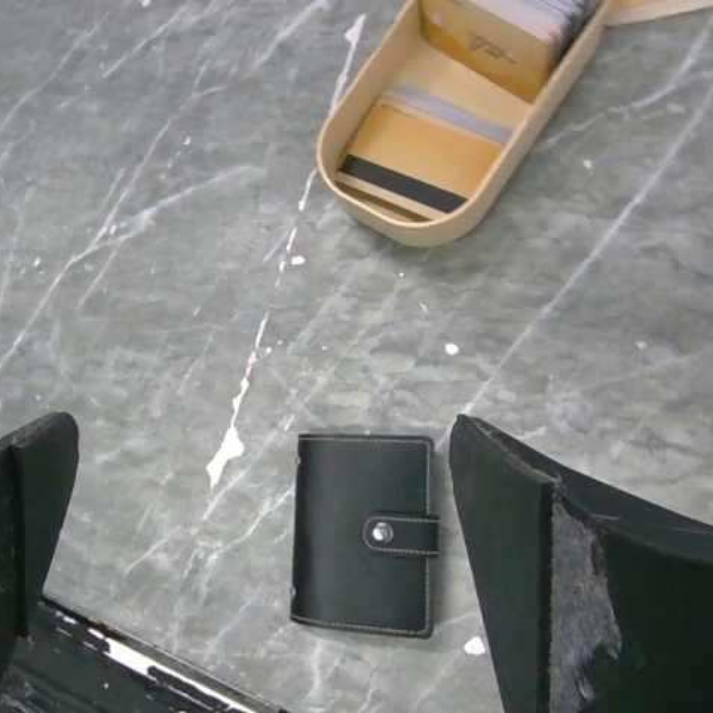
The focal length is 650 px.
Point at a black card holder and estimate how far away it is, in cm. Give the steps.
Position in the image: (364, 526)
Endpoints: (361, 632), (370, 436)
Apparent span = √((370 − 361)² + (632 − 436)²) = 196 px
Physical span ≈ 10.4 cm
Distance from the camera = focal length × physical span / apparent span = 650 × 10.4 / 196 = 34.5 cm
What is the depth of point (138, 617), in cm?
40.1
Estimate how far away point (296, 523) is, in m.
0.369
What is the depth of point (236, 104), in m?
0.453
